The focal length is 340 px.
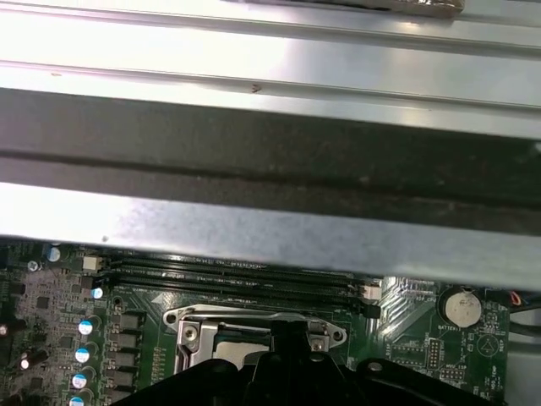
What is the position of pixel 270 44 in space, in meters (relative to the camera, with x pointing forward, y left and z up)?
(0.220, -0.001, 0.107)

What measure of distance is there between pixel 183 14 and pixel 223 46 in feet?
0.11

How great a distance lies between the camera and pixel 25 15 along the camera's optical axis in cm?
22.0

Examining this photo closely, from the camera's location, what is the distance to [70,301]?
18.9cm

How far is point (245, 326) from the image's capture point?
0.602 ft

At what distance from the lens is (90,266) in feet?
0.56

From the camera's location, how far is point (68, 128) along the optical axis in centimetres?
4.1

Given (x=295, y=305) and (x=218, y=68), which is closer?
(x=295, y=305)

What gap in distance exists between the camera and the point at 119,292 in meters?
0.19

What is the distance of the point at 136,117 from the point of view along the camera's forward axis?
41mm

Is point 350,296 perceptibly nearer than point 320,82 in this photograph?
Yes

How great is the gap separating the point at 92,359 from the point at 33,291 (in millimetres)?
52

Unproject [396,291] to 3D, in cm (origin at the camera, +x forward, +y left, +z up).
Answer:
(18.8, -7.2, -4.8)

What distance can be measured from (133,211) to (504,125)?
248 mm

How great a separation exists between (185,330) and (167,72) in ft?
0.53

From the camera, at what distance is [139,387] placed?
0.19 metres

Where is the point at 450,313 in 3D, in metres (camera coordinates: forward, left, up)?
(0.182, -0.099, -0.058)

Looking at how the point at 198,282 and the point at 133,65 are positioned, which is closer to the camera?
the point at 198,282

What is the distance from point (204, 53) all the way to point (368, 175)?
21.1cm

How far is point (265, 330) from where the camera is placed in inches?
7.18

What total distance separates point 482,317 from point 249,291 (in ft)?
0.43
